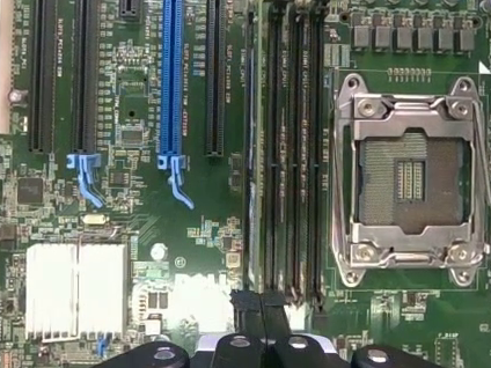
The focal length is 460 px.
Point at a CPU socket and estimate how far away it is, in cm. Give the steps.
Pixel: (408, 166)
Edges: (415, 95), (415, 267)
Size in the image = 267 − 95 = 172 px
True size ≈ 8.3 cm
Depth = focal length × true size ÷ size in the image = 460 × 8.3 ÷ 172 = 22.2 cm
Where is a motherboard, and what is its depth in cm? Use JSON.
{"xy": [295, 82], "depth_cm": 22.1}
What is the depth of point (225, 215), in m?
0.22
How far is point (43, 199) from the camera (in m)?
0.22
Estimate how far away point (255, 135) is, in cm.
21.9
